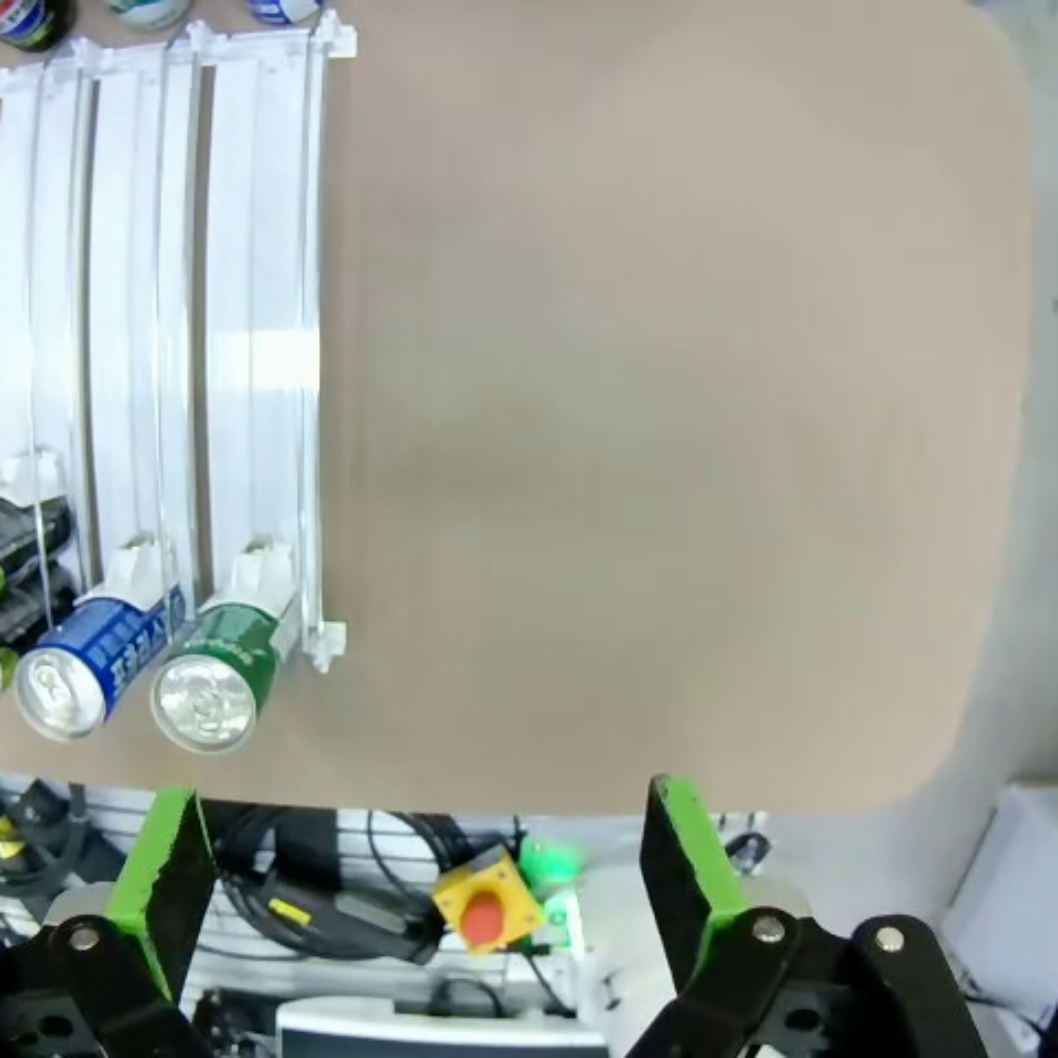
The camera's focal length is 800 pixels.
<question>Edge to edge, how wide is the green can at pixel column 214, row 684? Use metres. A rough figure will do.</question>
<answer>About 0.05 metres</answer>
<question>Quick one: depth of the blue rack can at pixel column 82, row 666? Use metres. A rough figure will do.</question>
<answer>About 0.36 metres</answer>
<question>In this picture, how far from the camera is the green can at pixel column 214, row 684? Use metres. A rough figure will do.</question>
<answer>About 0.36 metres</answer>
